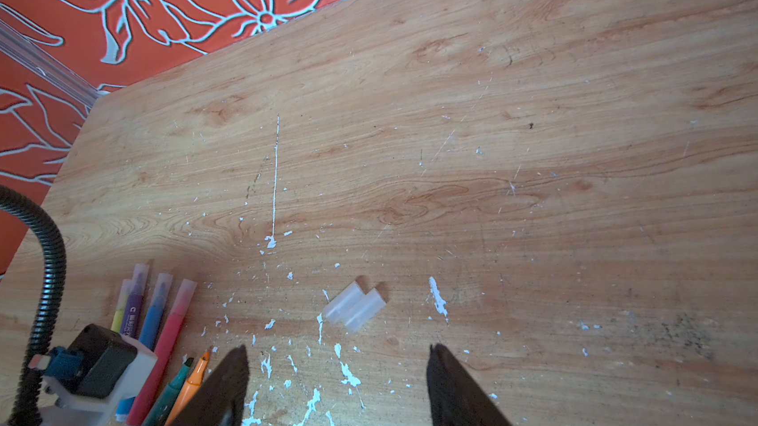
The green pen near (159,409) is located 28.2cm from the end effector's fingertips.
The translucent whitish plastic cap near (352,307) is located 15.8cm from the end effector's fingertips.
The pink pen near (171,329) is located 29.2cm from the end effector's fingertips.
